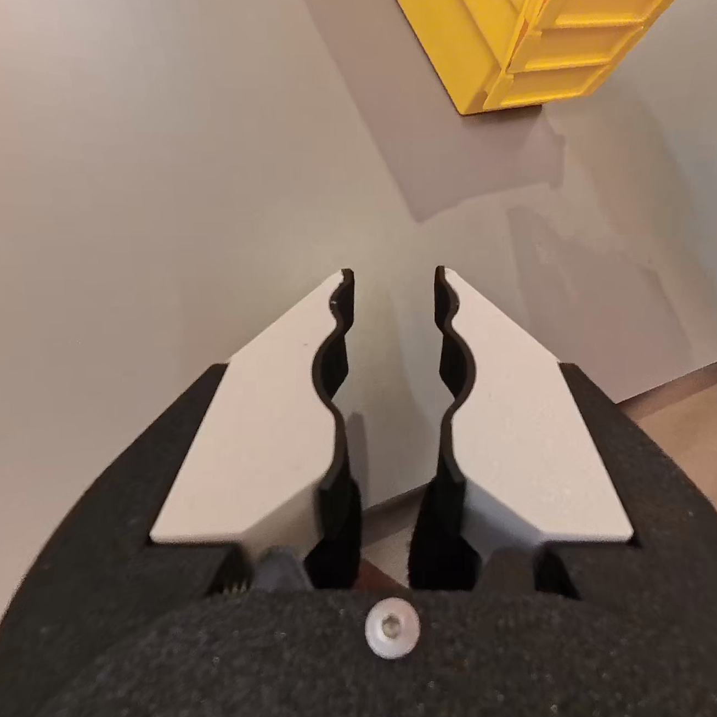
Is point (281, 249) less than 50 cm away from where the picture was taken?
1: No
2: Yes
2
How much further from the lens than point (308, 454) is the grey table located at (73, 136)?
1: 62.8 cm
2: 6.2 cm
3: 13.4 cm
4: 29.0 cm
3
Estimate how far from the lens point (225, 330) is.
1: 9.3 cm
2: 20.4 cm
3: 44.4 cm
2
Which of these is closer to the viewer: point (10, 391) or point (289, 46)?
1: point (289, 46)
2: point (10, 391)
2
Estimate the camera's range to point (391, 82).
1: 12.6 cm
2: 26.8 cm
2
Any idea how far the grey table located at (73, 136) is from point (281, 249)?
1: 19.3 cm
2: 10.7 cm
2
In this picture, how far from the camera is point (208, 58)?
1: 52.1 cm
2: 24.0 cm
2
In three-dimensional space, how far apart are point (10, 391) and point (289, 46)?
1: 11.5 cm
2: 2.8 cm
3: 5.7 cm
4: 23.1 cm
4
